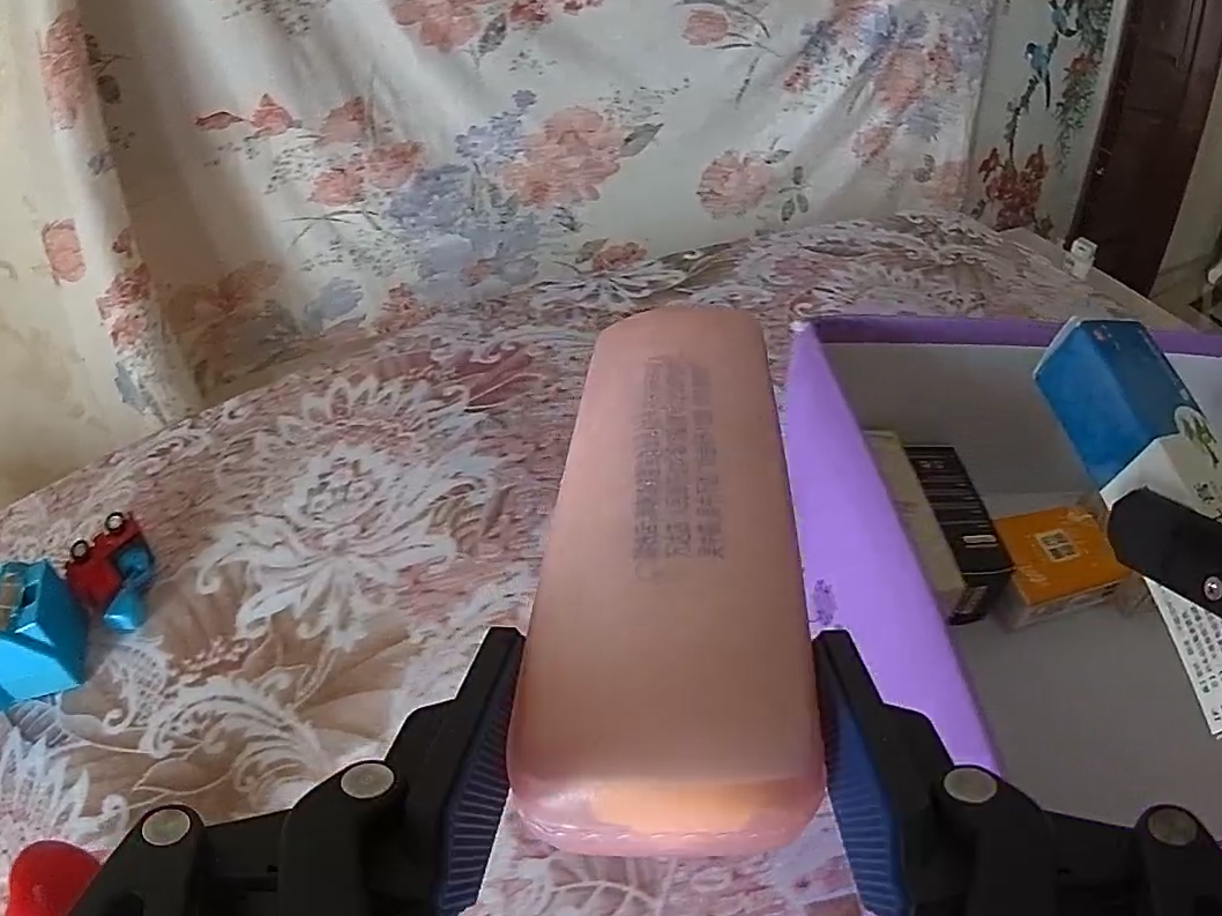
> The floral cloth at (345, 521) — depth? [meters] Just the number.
0.354
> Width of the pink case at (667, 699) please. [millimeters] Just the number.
44
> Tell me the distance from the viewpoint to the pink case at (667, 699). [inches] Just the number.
3.9
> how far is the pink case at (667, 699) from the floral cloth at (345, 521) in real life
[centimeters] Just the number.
30.7
